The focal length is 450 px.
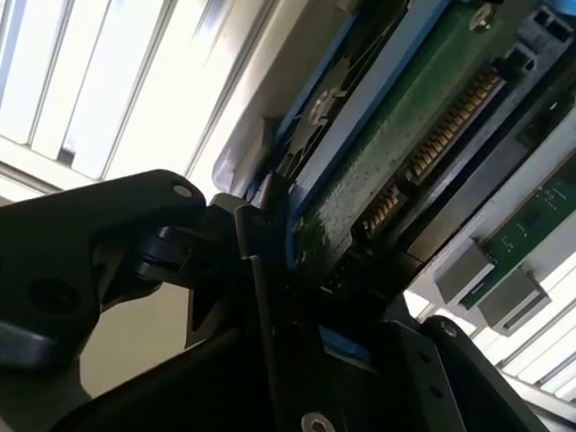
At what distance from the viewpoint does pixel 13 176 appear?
0.251 meters

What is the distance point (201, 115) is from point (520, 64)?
172mm

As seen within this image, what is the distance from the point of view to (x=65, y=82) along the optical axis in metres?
0.224

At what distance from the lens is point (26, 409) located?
0.059m

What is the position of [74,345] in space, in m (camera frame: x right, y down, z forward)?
(-0.032, 0.019, 0.066)

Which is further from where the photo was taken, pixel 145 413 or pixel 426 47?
pixel 426 47

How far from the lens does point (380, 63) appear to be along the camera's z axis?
119 millimetres

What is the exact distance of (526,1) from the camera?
0.081 meters

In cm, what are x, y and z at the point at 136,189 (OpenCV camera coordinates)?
(-3.3, -0.6, 9.9)

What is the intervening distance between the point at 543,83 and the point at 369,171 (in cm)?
3.9

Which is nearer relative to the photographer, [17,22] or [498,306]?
[17,22]

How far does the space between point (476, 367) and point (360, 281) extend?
3.4 cm

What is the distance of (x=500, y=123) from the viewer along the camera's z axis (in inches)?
3.51

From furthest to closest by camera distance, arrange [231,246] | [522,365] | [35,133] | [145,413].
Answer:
[522,365], [35,133], [231,246], [145,413]

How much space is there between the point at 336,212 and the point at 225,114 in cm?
13.4

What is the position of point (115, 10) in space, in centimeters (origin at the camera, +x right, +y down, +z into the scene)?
(-7.9, -9.4, 20.7)

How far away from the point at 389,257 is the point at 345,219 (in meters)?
0.014

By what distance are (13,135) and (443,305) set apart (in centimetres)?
26.7

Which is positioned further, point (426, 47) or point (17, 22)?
point (17, 22)

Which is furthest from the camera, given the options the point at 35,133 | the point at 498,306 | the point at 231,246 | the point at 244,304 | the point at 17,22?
the point at 498,306

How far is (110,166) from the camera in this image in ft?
0.808

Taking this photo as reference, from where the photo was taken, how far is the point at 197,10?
0.207 metres

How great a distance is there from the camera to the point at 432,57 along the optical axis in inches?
3.99
